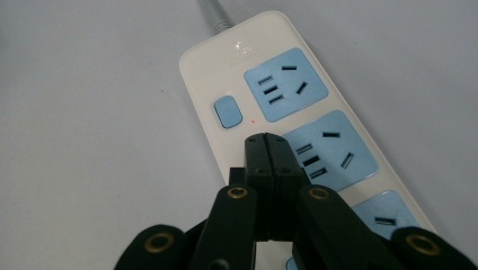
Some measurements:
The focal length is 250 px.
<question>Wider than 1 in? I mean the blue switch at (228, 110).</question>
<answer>no</answer>
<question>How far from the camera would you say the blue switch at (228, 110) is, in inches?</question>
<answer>5 in</answer>
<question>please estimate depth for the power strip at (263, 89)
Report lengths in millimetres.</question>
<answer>128 mm</answer>
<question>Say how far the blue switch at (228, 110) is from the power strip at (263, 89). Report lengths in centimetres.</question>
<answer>2 cm</answer>
